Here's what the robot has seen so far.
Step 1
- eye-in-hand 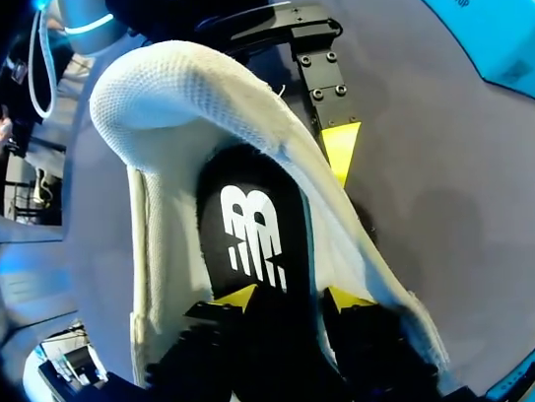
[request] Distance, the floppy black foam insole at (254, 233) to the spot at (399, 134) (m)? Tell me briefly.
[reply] Around 0.123 metres, point to point.
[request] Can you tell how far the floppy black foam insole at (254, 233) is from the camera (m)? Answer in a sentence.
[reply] The floppy black foam insole at (254, 233) sits about 0.113 metres away.
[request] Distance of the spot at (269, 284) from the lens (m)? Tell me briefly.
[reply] 0.110 metres or so.
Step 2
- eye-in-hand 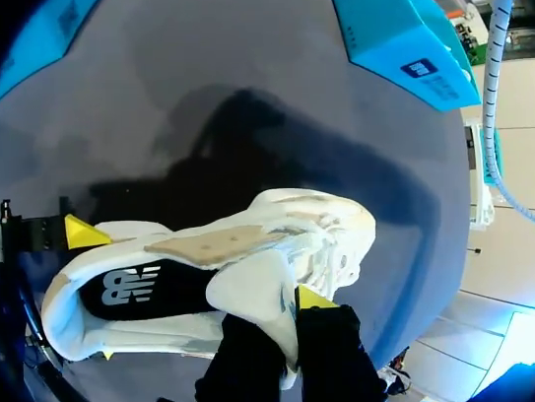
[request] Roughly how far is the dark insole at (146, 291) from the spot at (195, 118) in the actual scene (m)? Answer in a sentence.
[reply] The distance is about 0.159 metres.
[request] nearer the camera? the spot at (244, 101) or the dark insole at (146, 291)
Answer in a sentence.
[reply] The nearer one is the dark insole at (146, 291).
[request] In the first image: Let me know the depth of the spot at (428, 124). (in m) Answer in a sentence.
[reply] It's roughly 0.118 metres from the lens.
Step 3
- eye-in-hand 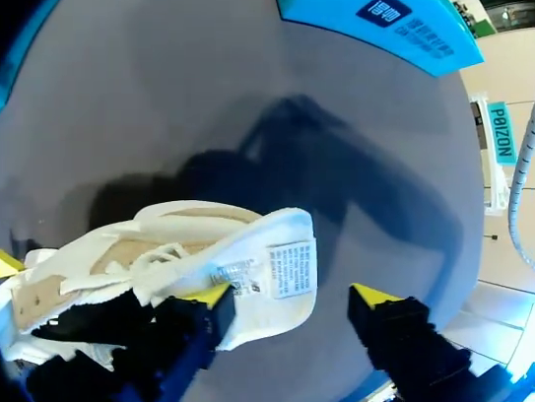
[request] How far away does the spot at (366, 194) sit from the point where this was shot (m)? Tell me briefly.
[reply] Around 0.212 metres.
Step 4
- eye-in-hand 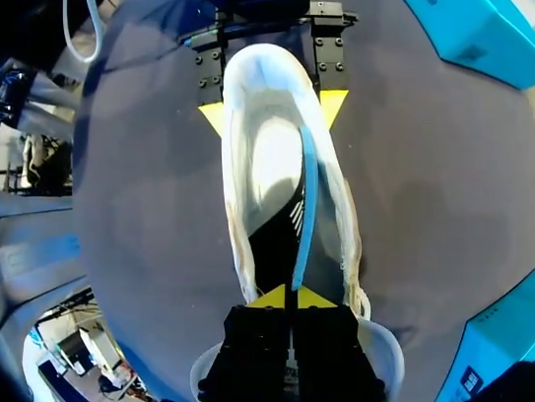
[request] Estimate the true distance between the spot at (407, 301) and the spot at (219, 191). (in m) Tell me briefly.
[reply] Approximately 0.255 metres.
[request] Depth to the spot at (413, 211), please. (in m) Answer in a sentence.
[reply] It's roughly 0.184 metres from the lens.
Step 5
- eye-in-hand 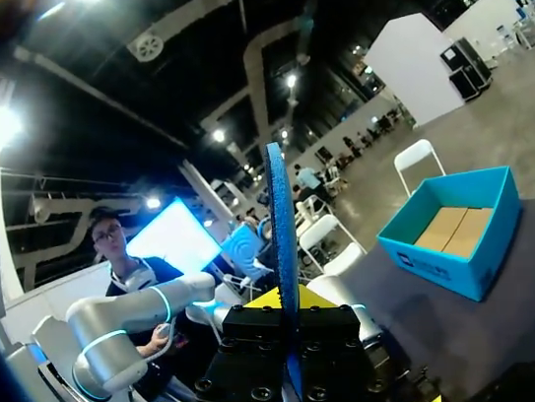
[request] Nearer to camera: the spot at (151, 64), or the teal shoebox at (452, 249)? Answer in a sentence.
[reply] I'd say the teal shoebox at (452, 249).
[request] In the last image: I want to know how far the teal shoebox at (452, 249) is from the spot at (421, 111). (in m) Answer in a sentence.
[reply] It's about 6.027 metres.
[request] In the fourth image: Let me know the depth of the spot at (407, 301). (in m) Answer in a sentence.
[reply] The camera is 0.186 metres from the spot at (407, 301).
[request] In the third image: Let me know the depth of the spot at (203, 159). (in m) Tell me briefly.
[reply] Close to 0.161 metres.
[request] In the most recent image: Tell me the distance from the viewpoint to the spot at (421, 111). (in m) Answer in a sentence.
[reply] I'd estimate 4.270 metres.
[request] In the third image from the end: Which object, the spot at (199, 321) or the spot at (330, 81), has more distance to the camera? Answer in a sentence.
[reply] The spot at (330, 81) is further away.
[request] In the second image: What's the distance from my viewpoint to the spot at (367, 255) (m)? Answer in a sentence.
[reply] I'd say 0.269 metres.
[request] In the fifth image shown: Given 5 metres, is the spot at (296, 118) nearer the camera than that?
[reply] nope
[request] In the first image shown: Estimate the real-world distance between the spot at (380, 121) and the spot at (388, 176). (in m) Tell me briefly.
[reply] approx 0.042 metres
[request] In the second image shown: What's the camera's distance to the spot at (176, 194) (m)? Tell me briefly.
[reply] 0.179 metres.
